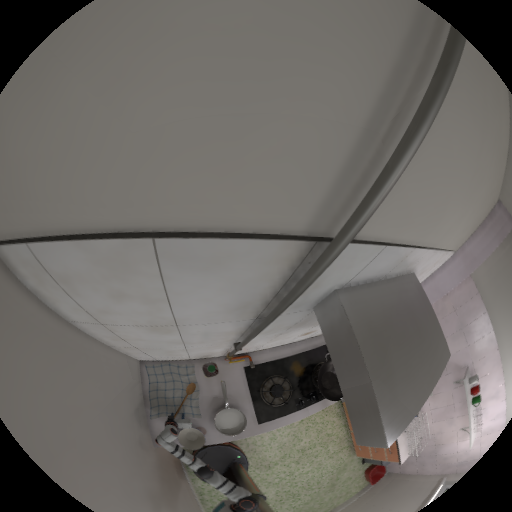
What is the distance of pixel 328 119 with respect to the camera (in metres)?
0.12

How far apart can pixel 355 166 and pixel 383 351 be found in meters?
0.44

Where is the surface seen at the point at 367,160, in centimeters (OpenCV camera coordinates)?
(12.3, -10.5, 15.6)

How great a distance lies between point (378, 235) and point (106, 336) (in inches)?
29.82

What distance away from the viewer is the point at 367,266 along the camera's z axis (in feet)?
1.22

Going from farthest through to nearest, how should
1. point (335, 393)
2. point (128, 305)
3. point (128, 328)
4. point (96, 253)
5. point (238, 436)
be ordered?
1. point (335, 393)
2. point (238, 436)
3. point (128, 328)
4. point (128, 305)
5. point (96, 253)

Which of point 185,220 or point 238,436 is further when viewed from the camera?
point 238,436

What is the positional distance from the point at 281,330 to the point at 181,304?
1.620 feet

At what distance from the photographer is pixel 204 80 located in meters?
0.08

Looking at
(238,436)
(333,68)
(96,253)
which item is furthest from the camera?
(238,436)

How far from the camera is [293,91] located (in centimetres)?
9.5

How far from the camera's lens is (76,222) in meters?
0.12

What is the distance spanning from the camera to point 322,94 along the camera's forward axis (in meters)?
0.10

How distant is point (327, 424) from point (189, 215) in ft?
8.18

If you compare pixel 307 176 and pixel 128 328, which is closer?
pixel 307 176

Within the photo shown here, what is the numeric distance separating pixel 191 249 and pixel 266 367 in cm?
110.2

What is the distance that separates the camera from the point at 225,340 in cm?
61.3

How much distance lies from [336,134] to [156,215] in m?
0.19

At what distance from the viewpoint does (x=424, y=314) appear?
477mm

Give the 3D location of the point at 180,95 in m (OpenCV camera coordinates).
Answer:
(-0.051, -0.109, 0.082)

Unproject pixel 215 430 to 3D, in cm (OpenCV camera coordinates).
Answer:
(-23.0, 99.2, 68.1)

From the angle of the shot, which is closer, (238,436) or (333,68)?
(333,68)

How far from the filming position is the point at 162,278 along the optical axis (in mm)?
226
